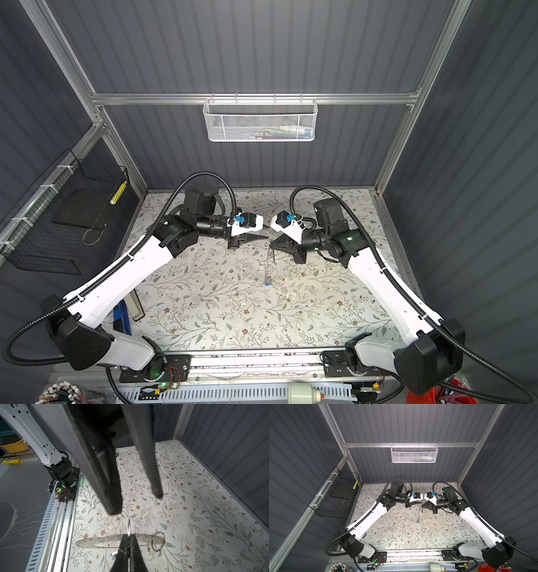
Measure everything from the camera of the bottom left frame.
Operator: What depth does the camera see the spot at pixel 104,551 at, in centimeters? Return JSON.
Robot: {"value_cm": 32.2}
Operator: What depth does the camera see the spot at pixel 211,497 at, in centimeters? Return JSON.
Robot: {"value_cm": 42.8}
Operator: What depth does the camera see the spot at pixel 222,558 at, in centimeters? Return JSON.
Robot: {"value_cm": 30.2}
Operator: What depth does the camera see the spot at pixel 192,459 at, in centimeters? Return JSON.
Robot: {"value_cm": 59.0}
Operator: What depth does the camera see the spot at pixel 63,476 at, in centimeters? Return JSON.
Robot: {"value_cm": 41.1}
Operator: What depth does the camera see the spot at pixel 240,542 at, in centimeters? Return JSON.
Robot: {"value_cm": 32.6}
